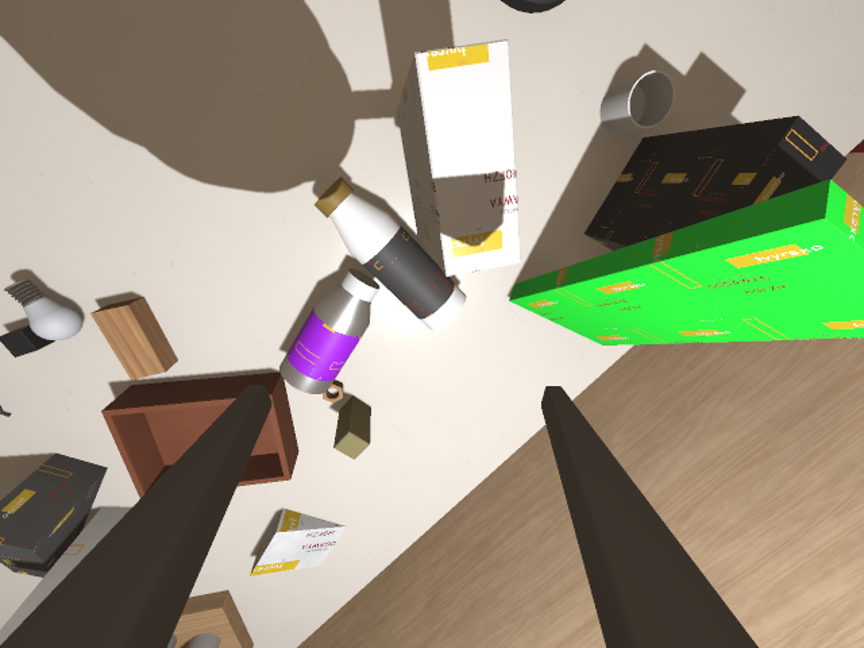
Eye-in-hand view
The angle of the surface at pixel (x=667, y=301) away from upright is 29°.
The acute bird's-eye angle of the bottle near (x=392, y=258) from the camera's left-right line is 48°.
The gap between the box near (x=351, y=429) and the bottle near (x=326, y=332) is 1.2 inches.
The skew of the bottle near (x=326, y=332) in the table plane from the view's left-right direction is 56°.
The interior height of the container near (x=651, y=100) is 1.2 inches.
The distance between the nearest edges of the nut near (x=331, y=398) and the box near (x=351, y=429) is 0.4 inches.
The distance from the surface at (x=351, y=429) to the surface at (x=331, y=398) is 2.0 inches.
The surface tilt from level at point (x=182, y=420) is 0°.
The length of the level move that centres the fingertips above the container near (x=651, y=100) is 9.1 inches.
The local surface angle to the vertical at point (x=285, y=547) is 69°.
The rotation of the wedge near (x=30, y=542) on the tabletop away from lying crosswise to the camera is 58°.
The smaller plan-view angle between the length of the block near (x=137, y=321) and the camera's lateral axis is 79°.
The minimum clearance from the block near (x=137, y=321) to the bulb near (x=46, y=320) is 0.6 inches.
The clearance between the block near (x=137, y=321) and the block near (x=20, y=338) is 2.2 inches.
